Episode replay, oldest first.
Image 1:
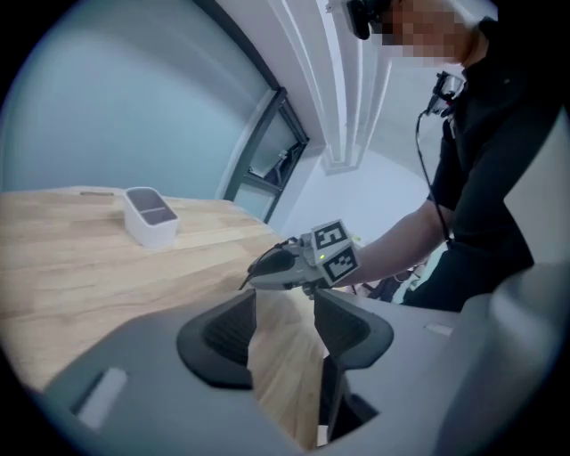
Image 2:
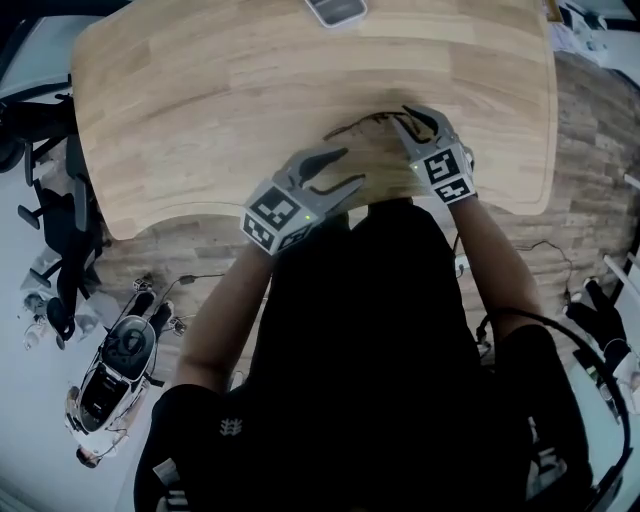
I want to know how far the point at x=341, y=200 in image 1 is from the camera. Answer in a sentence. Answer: From where the picture was taken, the point at x=341, y=200 in image 1 is about 2.54m away.
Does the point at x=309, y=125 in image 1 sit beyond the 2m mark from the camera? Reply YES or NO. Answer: NO
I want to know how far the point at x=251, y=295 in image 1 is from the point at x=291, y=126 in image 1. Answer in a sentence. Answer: From the point at x=251, y=295 in image 1 to the point at x=291, y=126 in image 1 it is 1.85m.
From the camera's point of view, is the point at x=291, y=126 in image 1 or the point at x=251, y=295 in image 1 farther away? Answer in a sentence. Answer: Measured from the camera, the farther of the point at x=251, y=295 in image 1 and the point at x=291, y=126 in image 1 is the point at x=291, y=126 in image 1.
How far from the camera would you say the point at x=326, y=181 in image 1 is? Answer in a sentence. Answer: Relative to the camera, the point at x=326, y=181 in image 1 sits at a depth of 2.63m.
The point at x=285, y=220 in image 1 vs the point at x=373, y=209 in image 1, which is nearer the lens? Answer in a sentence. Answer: Weighing the point at x=285, y=220 in image 1 against the point at x=373, y=209 in image 1 for camera distance, the nearer is the point at x=285, y=220 in image 1.
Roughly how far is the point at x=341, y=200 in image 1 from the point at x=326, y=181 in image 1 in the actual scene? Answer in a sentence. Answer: The point at x=341, y=200 in image 1 and the point at x=326, y=181 in image 1 are 0.51m apart.
